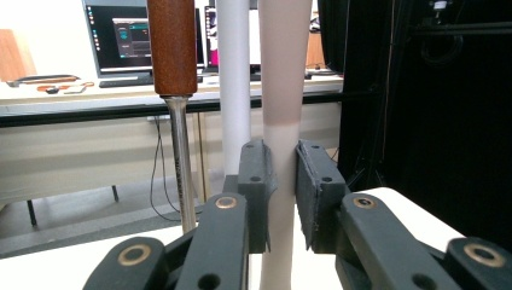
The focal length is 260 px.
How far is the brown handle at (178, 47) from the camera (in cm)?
10.0
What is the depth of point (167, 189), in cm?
152.7
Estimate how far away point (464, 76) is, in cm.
108.9
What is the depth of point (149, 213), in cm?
156.8
